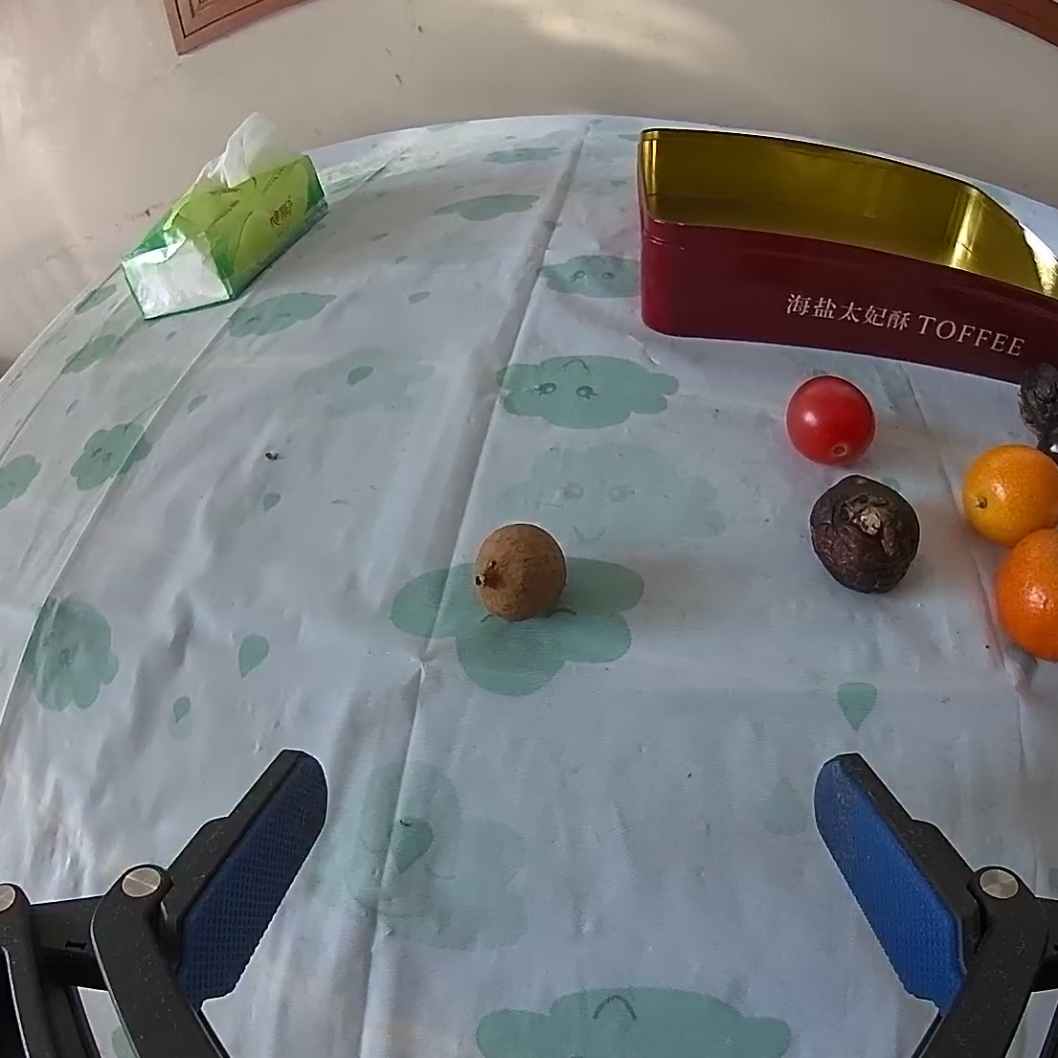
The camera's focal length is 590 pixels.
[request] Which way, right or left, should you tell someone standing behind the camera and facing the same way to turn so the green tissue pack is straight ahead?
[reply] left
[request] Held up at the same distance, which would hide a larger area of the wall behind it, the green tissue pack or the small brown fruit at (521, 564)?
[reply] the green tissue pack
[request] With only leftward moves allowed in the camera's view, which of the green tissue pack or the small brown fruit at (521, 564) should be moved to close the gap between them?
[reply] the small brown fruit
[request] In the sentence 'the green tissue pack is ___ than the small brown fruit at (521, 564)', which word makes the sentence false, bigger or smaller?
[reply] smaller
